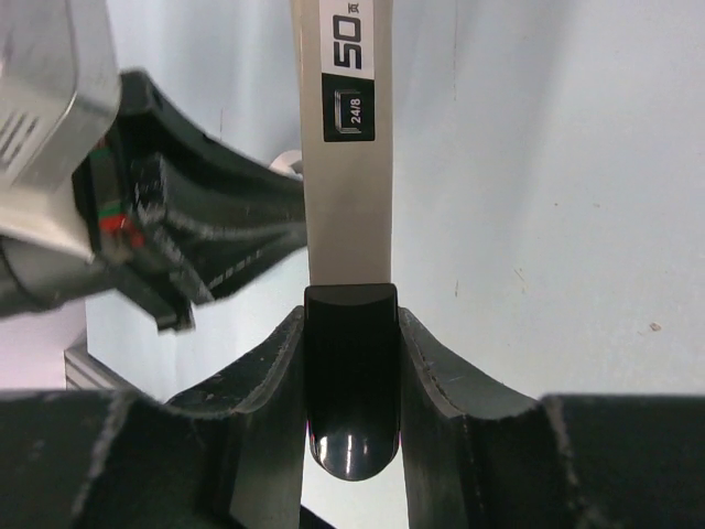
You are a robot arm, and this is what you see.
(1) Which is the closer of the two, the spot at pixel (145, 301) or the spot at pixel (300, 281)?
Solution: The spot at pixel (145, 301).
(2) Give me the range from the camera to the spot at pixel (105, 89).
Solution: 9.5 cm.
(3) Let me know the depth of the spot at pixel (646, 320).
Solution: 21.3 cm.
(4) Quick one: depth of the spot at pixel (576, 110)?
Solution: 21.5 cm.
(5) In this picture, how far from the camera is the spot at pixel (163, 287)?
Solution: 17.9 cm.
(6) What's the range from the camera to the spot at pixel (544, 106)?
Solution: 22.2 cm.
(7) Determine the distance from the spot at pixel (646, 320) to the spot at pixel (163, 287).
Solution: 22.9 cm.
(8) Any idea how far the spot at pixel (145, 301) is from the spot at pixel (300, 281)?
Solution: 16.5 cm.
